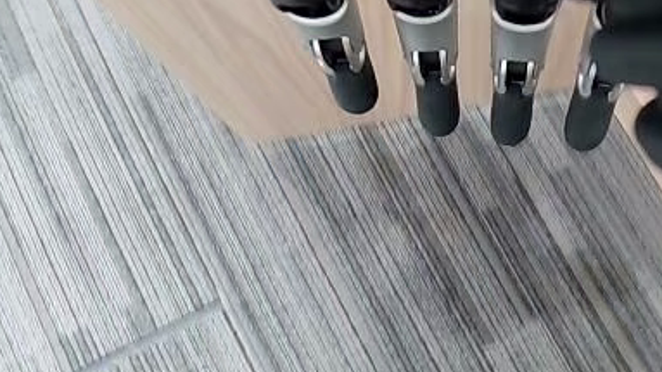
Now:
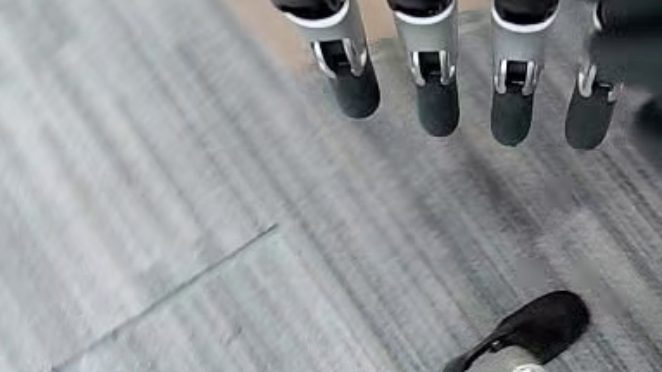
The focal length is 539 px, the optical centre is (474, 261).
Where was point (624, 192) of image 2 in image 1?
[580, 309]
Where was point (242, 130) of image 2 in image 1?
[193, 195]
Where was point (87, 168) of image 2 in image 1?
[21, 216]
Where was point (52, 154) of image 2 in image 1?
out of view
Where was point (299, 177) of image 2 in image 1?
[247, 252]
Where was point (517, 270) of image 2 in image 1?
out of view
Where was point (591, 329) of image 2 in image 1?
out of view
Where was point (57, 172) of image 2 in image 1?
out of view
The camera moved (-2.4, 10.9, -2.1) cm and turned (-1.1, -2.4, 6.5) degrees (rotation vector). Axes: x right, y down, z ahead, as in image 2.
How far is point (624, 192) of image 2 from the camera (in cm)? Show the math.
Same point in image 1: (580, 309)
Lens distortion: small
Without the rotation = (580, 309) rotated by (1.1, 2.4, -6.5) degrees = (608, 285)
Disparity in y = 285 - 192 = 93 px
Pixels from centre = 285 - 261 = 24 px
Depth = (focal length * move down - pixels from centre * move ahead) / disparity = (539 * 10.9 - 24 * (-2.1)) / 93 = (5875.1 - (-50.4)) / 93 = 5925.5 / 93 = 63.7 cm
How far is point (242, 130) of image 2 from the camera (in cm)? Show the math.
Same point in image 1: (193, 195)
Lens distortion: small
Without the rotation = (193, 195) rotated by (1.1, 2.4, -6.5) degrees = (214, 216)
Disparity in y = 216 - 130 = 86 px
Pixels from centre = 216 - 261 = -45 px
Depth = (focal length * move down - pixels from centre * move ahead) / disparity = (539 * 10.9 - (-45) * (-2.1)) / 86 = (5875.1 - 94.5) / 86 = 5780.6 / 86 = 67.2 cm
